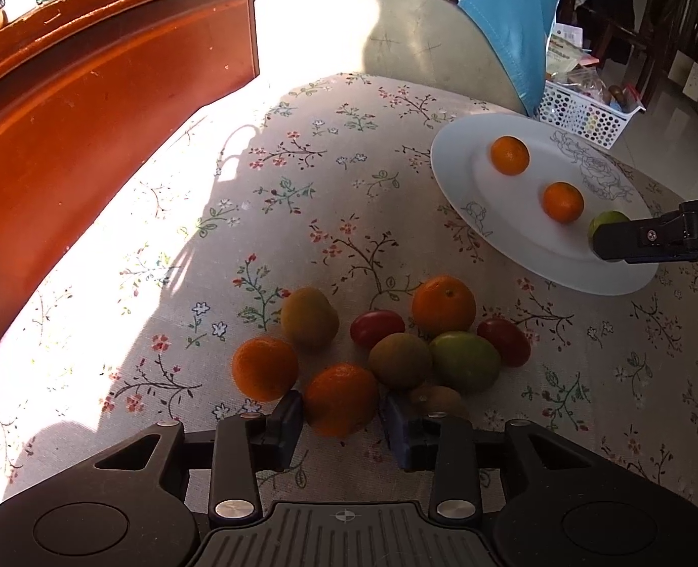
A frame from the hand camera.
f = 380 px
### How much farther off is pixel (x=115, y=199) than pixel (x=269, y=320)? I need it in centimeters. Answer in a sentence.
From the viewpoint, pixel (x=115, y=199) is farther than pixel (x=269, y=320) by approximately 6.1 cm.

### Let me know the depth of pixel (x=320, y=401). I need it in centimeters. Answer in a sentence.
The distance between the lens and pixel (x=320, y=401) is 13.7 cm.

### Is pixel (x=656, y=288) more in the foreground than pixel (x=172, y=499)? Return a boolean.
false

### Work out how far pixel (x=105, y=151) is from the camera's viewpoint. I need it in centimeters. Answer in a sentence.
Looking through the camera, pixel (x=105, y=151) is about 24.1 cm away.

### Check whether the distance from the camera to pixel (x=114, y=478) exceeds 2.9 cm. Return a boolean.
true

